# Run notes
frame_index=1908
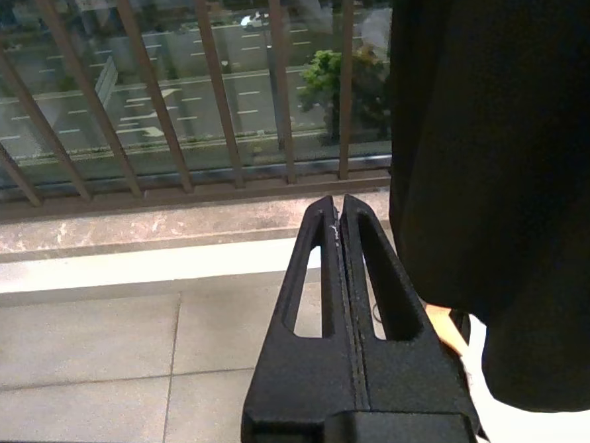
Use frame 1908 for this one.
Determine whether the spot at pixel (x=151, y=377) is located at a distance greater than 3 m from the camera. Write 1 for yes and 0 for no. 0
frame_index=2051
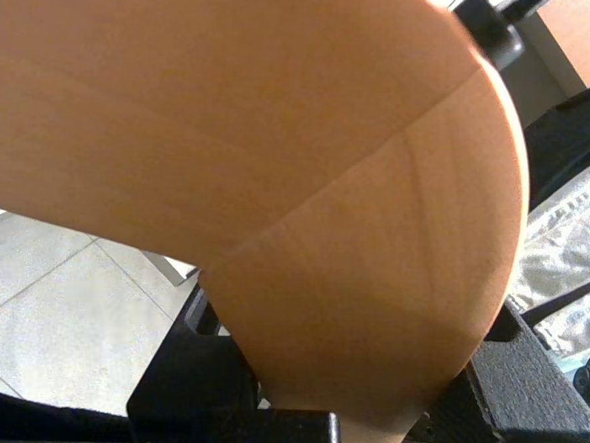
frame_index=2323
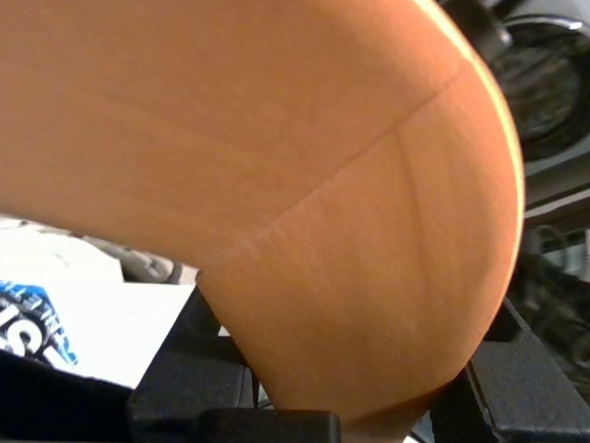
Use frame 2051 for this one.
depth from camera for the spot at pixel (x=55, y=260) 1.615 m
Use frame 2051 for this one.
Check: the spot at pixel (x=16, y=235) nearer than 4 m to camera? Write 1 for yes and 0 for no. 1
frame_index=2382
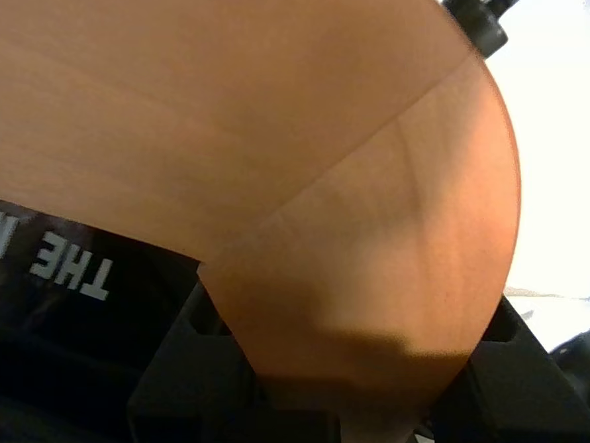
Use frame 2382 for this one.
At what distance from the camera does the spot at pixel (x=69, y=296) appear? 0.199 m
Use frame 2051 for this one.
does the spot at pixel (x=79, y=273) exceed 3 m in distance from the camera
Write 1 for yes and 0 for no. 0
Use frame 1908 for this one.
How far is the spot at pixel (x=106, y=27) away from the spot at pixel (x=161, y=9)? 0.106 m
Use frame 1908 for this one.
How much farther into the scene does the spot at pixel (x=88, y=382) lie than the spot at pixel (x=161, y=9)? 0.355 m
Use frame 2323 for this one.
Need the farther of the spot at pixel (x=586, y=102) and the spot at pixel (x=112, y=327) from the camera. the spot at pixel (x=586, y=102)
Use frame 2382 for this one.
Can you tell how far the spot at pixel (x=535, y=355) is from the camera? 0.076 m
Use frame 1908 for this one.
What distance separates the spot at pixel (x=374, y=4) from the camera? 0.785 m
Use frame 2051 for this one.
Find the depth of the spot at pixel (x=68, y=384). 1.381 m
